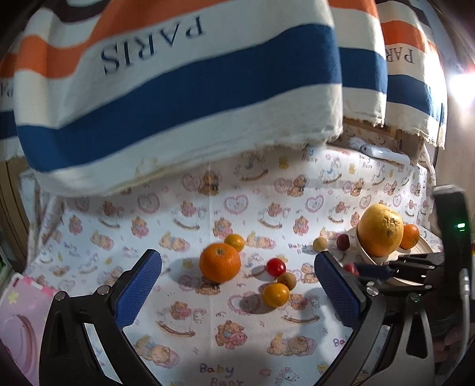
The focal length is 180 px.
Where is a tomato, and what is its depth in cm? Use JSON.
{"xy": [276, 266], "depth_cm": 21.1}
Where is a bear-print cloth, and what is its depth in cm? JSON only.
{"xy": [237, 327], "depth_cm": 15.1}
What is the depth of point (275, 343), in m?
0.133
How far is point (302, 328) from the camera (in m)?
0.146
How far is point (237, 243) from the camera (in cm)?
24.7
